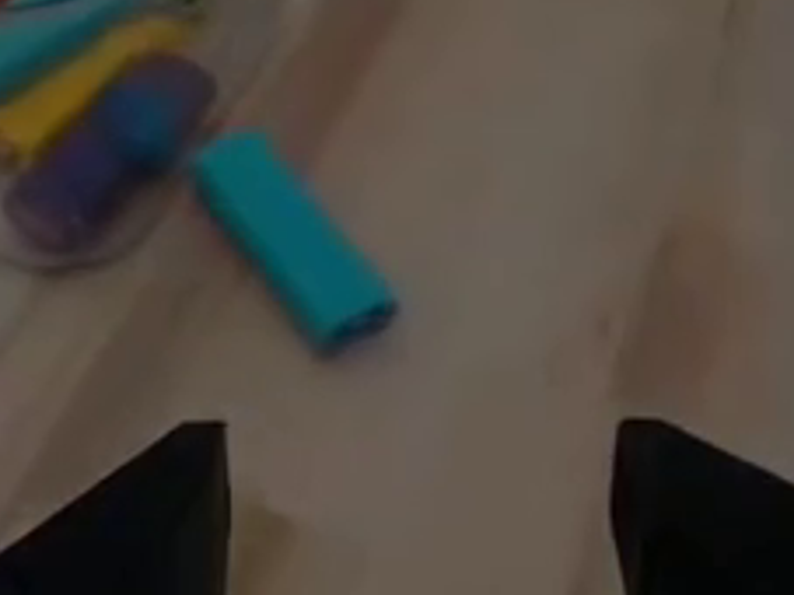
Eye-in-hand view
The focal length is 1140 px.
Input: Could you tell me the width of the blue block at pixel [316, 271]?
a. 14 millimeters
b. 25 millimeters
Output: b.
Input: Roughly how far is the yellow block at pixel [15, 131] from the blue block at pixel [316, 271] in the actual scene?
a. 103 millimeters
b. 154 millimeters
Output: a.
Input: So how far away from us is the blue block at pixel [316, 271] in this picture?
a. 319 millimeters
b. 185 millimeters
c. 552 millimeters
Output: a.
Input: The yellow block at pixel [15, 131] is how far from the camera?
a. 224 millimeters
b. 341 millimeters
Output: b.
